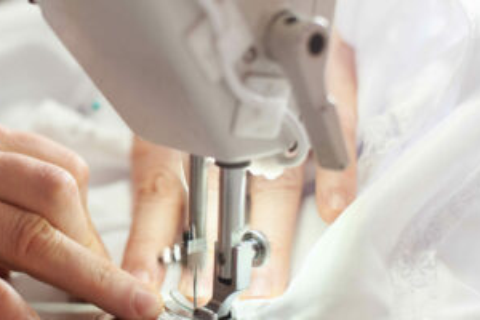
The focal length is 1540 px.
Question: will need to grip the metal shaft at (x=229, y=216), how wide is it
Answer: 0.9 centimeters

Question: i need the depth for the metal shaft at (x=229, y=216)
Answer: 55.7 centimeters

